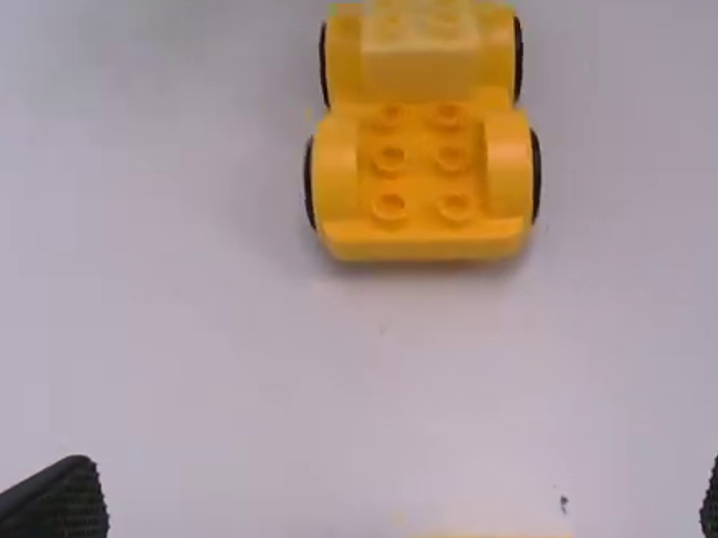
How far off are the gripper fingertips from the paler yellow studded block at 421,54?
11.7 centimetres
